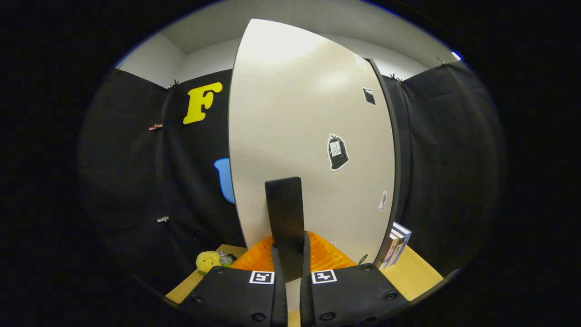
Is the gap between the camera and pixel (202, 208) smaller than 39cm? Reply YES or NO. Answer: NO
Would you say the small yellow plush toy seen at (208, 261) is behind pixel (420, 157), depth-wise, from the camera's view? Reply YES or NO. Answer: NO
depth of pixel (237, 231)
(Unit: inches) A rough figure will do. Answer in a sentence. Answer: The range from the camera to pixel (237, 231) is 28in.
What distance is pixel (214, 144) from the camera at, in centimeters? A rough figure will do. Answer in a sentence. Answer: From the lens, pixel (214, 144) is about 69cm away.
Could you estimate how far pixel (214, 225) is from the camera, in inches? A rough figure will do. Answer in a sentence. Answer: The z-distance from the camera to pixel (214, 225) is 27in.
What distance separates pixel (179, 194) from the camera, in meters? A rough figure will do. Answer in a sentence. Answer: From the viewpoint of this photo, pixel (179, 194) is 0.67m away.
